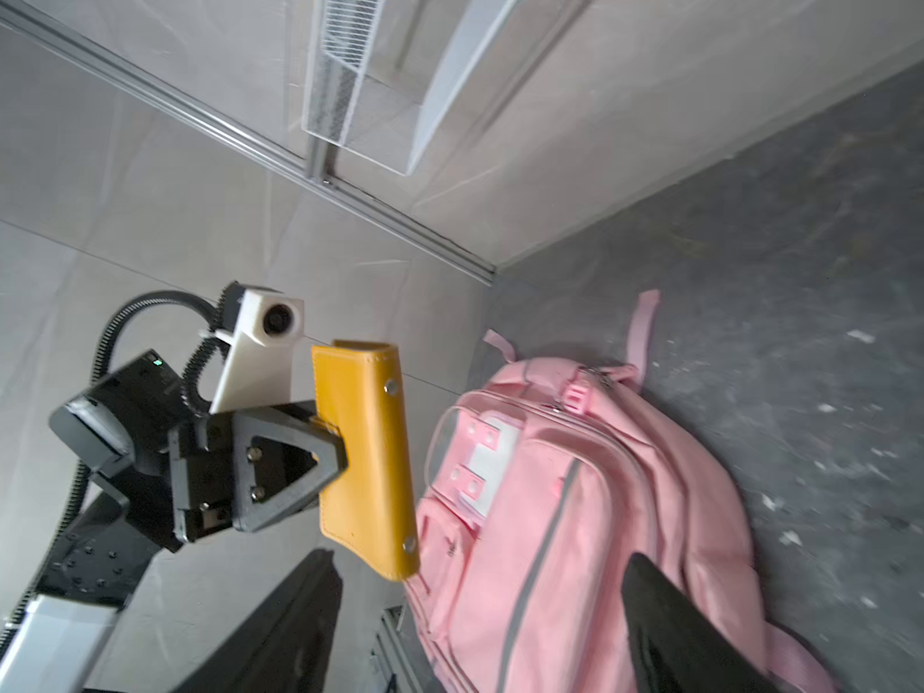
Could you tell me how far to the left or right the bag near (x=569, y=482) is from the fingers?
It's 3.3 inches to the right.

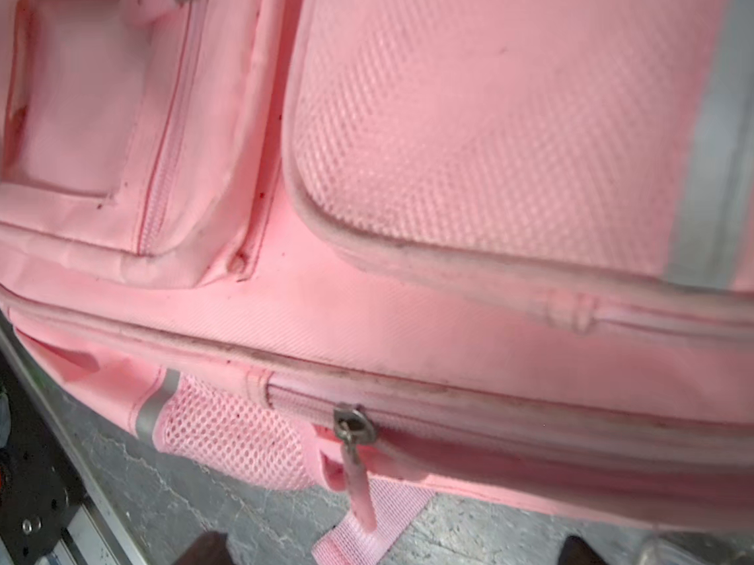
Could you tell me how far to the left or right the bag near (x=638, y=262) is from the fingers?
It's 1.7 inches to the right.

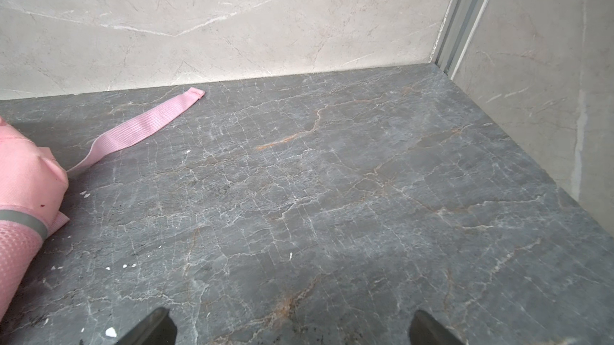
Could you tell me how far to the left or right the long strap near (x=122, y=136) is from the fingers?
It's 7.9 inches to the left.

